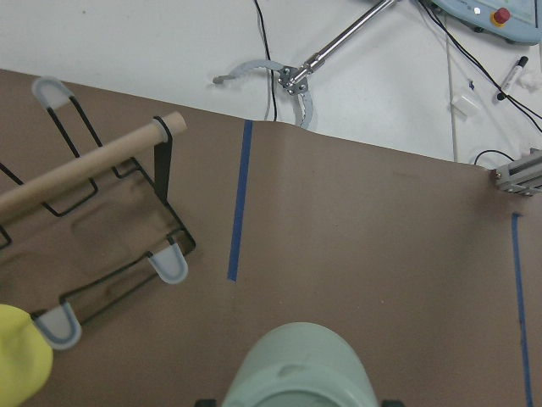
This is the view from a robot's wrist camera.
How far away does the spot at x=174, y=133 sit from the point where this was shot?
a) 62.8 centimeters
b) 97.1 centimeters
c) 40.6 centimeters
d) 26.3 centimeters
d
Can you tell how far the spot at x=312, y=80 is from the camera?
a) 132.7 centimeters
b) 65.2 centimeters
b
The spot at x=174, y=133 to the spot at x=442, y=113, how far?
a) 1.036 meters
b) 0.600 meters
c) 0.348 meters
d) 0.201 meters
b
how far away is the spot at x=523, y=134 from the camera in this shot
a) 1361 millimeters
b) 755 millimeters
b
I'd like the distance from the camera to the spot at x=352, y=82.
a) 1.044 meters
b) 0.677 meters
b
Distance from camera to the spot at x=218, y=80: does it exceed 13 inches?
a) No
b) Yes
b
